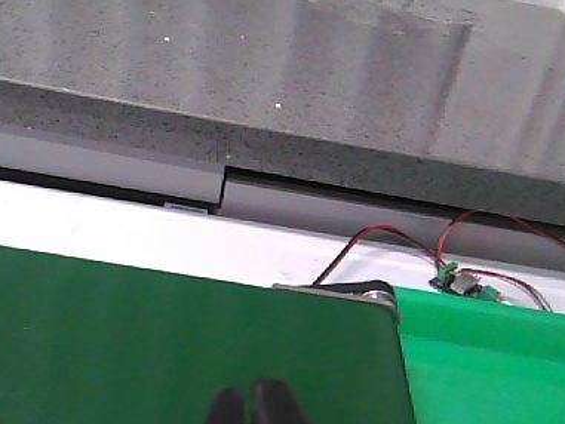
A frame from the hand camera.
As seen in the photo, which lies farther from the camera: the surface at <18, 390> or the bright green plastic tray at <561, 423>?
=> The farther one is the bright green plastic tray at <561, 423>.
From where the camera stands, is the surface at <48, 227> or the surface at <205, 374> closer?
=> The surface at <205, 374> is nearer.
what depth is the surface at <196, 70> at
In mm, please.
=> It's about 658 mm away.
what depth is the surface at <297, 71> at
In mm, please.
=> Approximately 705 mm.
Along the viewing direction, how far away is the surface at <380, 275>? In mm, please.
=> I'd estimate 597 mm.
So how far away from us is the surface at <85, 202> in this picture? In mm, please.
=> About 610 mm.
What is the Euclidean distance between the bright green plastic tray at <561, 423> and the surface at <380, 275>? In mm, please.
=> It comes to 175 mm.
